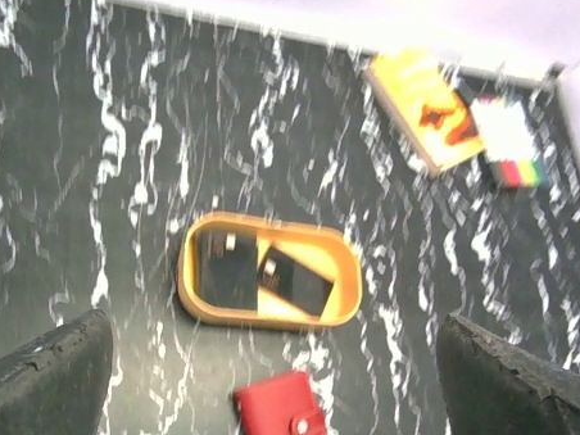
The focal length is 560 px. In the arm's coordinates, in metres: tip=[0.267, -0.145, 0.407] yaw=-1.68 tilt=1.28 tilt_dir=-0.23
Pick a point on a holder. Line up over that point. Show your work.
Holder: pixel (285, 433)
Where the gripper would land: (108, 426)
Offset right in the picture ≈ 0.160 m
Offset up in the picture ≈ -0.002 m
Picture right, in the arm's axes = (cos(yaw), sin(yaw)) = (cos(-1.68), sin(-1.68)) = (-0.109, -0.994)
Picture up, in the arm's axes = (-sin(yaw), cos(yaw)) = (0.994, -0.109)
Move = offset right × picture right + offset up × picture up = 0.160 × (-0.109, -0.994) + (-0.002) × (0.994, -0.109) = (-0.019, -0.159) m
Goal = tip + move = (0.267, -0.145) + (-0.019, -0.159) = (0.248, -0.304) m
Length of the move = √((-0.019)² + (-0.159)²) = 0.160 m
Already lined up (within 0.02 m)? 0.160 ≥ 0.02, so no
